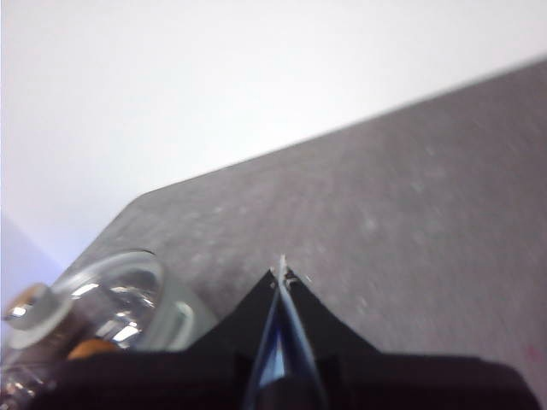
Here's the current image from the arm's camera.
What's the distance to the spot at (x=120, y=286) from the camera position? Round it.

about 0.47 meters

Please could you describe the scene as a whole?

The view is tilted and blurry, showing a dull grey-brown surface with faint lighter spots and a pale, plain area above it. A shiny, rounded object with something orange near it is at the lower left. Dark gripper parts with a pale pointed tip reach in from the bottom edge.

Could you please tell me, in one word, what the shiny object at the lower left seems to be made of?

Metal

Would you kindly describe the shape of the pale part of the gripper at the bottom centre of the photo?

It is long and narrow, tapering to a point at the top.

